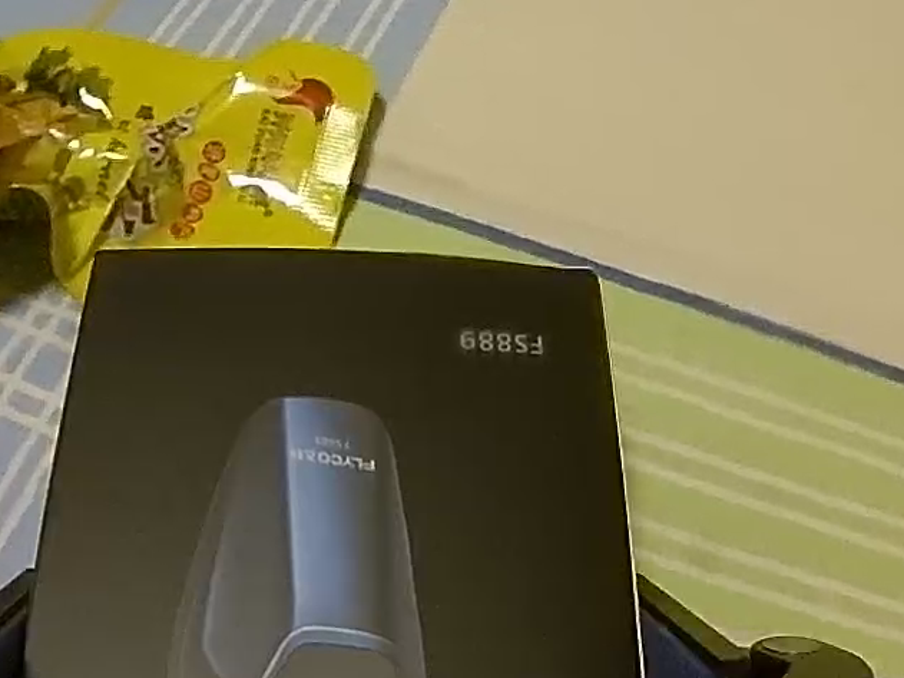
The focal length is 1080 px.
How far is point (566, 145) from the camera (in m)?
0.228
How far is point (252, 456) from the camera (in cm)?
12.2
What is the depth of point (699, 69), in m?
0.243
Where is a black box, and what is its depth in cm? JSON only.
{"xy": [331, 641], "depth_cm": 11.0}
